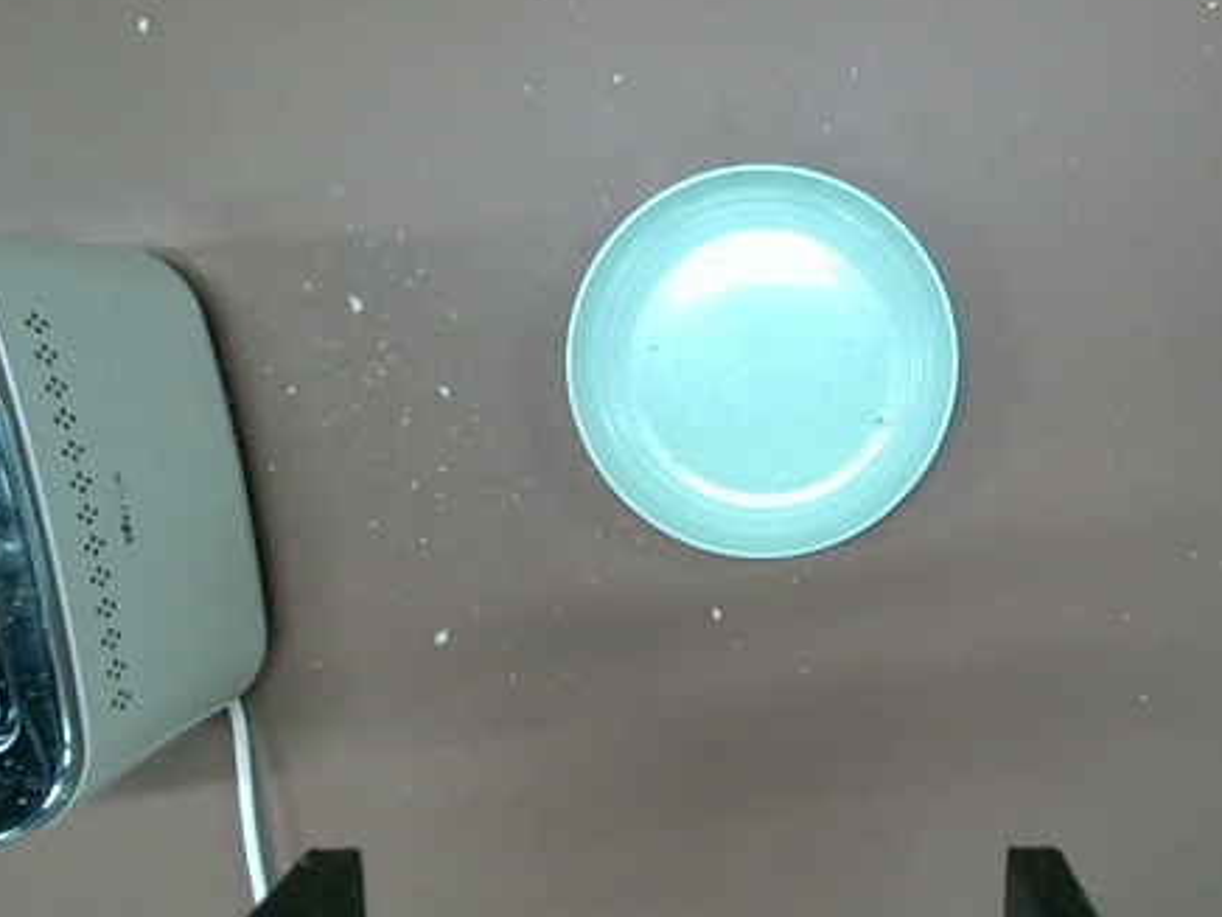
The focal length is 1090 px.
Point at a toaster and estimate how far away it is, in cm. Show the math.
Position in the image: (49, 371)
Edges: (58, 242), (58, 814)
Apparent size = 814 - 242 = 572 px
Actual size: about 24.2 cm
Depth = focal length * actual size / apparent size = 1090 * 24.2 / 572 = 46.1 cm
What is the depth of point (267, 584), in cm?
59.1
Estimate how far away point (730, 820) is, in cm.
60.4
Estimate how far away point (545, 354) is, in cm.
57.3
